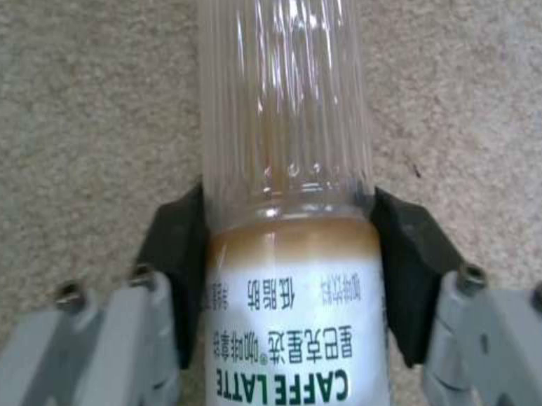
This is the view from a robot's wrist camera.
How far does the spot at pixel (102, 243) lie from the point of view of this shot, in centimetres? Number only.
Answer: 12.4
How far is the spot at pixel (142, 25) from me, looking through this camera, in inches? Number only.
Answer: 5.4
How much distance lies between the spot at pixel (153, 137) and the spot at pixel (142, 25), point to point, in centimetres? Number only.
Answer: 3.6
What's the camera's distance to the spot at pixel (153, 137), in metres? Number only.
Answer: 0.133
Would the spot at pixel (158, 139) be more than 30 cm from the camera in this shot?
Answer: Nope.
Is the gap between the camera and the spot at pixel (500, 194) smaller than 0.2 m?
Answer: Yep.
